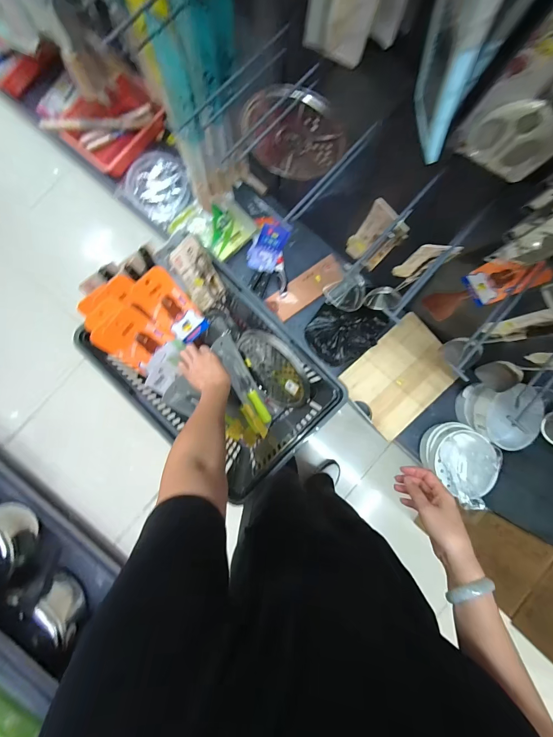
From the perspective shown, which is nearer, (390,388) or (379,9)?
(379,9)

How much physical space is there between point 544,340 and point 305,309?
2.706ft

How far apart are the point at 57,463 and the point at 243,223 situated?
5.244 ft

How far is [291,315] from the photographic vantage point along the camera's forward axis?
126.6 cm

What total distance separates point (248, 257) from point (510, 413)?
110.7 cm

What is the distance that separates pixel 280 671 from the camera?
0.477 metres

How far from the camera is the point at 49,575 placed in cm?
103.9

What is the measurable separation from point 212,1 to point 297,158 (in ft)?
0.918

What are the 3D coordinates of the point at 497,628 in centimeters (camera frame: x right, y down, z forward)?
(25.8, 30.4, 37.0)

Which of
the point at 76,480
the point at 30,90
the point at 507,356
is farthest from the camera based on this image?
the point at 76,480

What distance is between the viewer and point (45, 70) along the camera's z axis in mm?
1358

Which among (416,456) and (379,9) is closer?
(379,9)

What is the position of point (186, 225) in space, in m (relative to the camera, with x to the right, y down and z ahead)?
(-0.360, -0.568, 1.247)

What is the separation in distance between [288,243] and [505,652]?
4.239ft

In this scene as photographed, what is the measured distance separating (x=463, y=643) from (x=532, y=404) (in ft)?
2.891

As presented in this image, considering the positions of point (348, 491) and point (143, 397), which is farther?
point (348, 491)

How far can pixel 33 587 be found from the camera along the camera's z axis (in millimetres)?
1003

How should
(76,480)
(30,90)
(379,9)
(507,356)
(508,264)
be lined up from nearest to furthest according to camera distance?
(379,9) → (508,264) → (507,356) → (30,90) → (76,480)

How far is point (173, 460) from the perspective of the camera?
0.418 m

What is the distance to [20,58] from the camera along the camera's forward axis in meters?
1.245

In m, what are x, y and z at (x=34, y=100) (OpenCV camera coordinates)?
(-1.070, -1.187, 1.383)

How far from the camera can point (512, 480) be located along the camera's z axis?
109.0cm

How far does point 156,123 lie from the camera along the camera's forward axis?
124.8 centimetres
